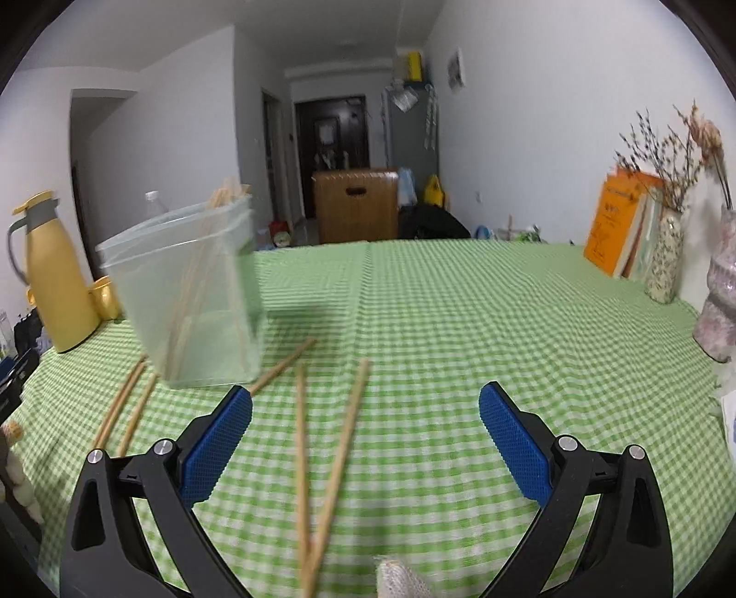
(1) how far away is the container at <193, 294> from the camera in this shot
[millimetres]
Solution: 220mm.
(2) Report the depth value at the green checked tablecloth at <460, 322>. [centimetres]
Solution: 35.4cm.
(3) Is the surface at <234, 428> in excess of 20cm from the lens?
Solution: No.
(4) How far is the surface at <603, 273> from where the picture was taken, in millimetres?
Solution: 473mm.
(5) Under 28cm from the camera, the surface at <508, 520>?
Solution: Yes.
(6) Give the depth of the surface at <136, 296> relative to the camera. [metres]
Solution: 0.205m.
